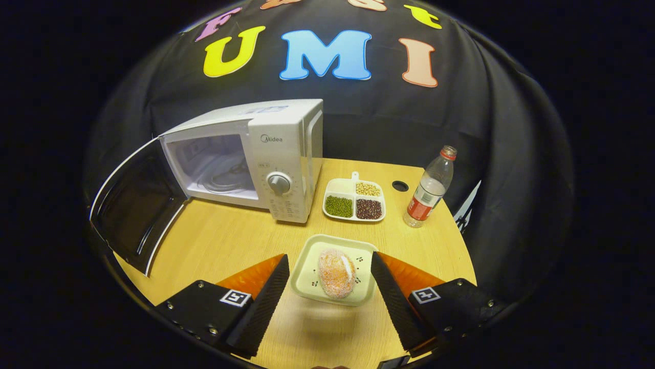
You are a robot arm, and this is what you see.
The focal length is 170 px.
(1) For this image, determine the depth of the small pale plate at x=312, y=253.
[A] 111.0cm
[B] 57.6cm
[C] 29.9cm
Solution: [C] 29.9cm
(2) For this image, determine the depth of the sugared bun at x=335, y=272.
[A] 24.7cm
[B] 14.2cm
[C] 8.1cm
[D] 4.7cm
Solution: [A] 24.7cm
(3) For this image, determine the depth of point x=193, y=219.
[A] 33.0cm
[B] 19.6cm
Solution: [A] 33.0cm
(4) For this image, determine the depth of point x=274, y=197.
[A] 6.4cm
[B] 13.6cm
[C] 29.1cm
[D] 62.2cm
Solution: [C] 29.1cm
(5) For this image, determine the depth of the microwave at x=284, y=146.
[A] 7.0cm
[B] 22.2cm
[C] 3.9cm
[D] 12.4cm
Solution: [B] 22.2cm
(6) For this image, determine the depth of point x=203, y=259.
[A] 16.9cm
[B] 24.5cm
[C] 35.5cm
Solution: [B] 24.5cm
